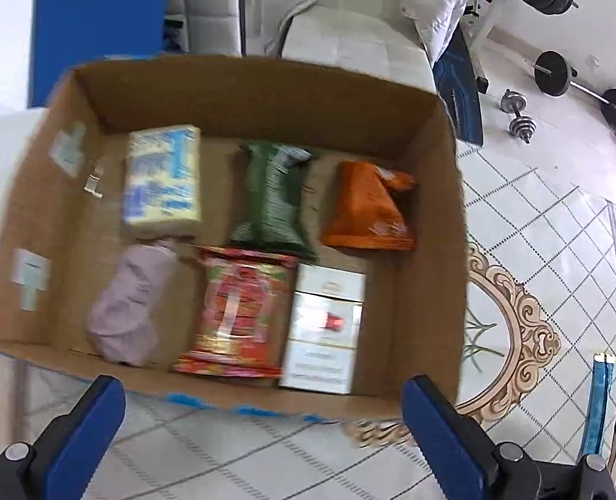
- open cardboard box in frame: Yes.
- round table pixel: Round table not found.
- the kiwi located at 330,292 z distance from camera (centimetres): Can't see any kiwi.
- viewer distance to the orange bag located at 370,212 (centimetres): 28.4
